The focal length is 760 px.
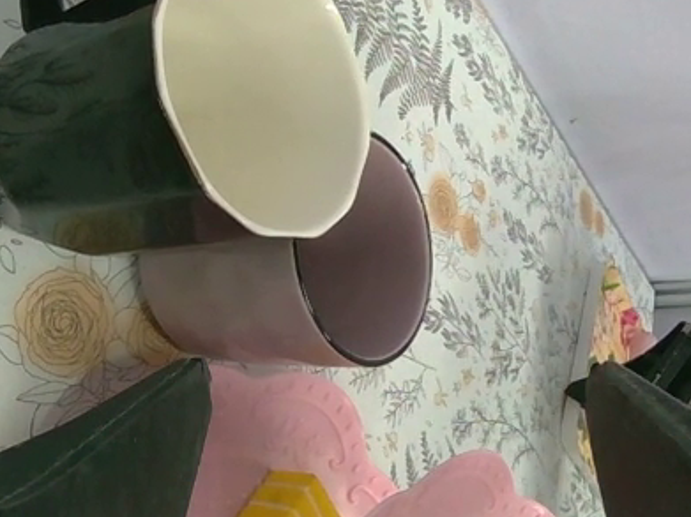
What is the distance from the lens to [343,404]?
1.205 ft

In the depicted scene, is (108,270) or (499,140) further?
(499,140)

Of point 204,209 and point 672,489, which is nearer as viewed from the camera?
point 672,489

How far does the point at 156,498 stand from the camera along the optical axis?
0.12 metres

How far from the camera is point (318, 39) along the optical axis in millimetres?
236

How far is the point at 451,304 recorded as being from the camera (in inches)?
19.96

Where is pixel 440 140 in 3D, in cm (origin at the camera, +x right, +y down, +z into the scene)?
(6.6, -8.0, 51.5)

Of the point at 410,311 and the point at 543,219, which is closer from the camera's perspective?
the point at 410,311

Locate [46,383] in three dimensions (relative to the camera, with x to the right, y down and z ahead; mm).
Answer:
(-103, 44, 272)

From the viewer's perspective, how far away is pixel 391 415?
1.439 ft

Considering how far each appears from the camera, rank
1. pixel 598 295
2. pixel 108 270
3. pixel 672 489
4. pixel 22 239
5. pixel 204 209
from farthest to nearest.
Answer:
pixel 598 295 > pixel 108 270 > pixel 22 239 > pixel 204 209 > pixel 672 489

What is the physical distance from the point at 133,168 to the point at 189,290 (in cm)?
9.5

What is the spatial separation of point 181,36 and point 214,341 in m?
0.12

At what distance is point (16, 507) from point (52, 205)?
0.16 m

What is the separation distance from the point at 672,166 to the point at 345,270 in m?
0.54

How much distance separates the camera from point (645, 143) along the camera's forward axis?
2.373 ft

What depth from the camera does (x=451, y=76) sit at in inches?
21.13

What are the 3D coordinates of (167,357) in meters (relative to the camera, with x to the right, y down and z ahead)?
(-0.072, 0.040, 0.314)

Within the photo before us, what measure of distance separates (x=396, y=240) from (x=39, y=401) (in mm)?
149

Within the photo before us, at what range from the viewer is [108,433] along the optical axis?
10.3cm

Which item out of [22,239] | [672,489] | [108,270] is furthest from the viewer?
[108,270]

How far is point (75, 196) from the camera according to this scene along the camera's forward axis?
0.713 feet

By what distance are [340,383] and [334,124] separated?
0.639 ft
